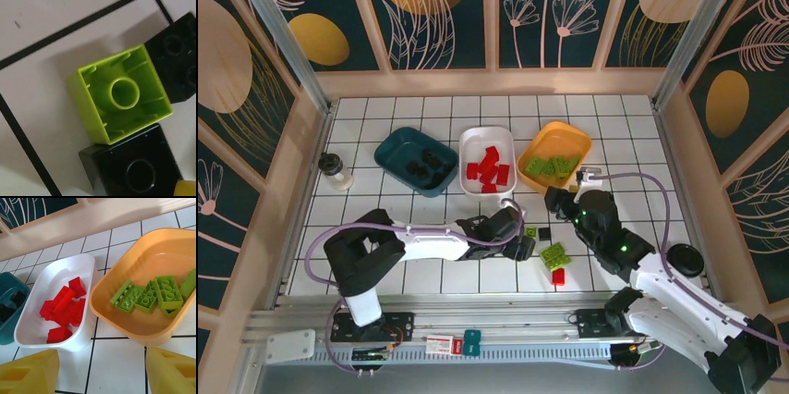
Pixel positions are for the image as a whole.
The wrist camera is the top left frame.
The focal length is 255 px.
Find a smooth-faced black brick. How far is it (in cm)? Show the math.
Location: (134, 176)
Endpoints: (95, 195), (174, 161)
Apparent span = √((174 - 95)² + (195 - 161)²) = 86 px
True span ≈ 3.6 cm
Distance from the camera = focal length · true span / apparent span = 255 · 3.6 / 86 = 10.7 cm
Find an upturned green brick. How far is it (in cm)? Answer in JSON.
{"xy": [123, 96], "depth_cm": 11.3}
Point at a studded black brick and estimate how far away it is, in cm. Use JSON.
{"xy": [186, 57], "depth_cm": 11.3}
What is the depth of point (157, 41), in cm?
11.2
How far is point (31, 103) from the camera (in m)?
0.115
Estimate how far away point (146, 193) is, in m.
0.101
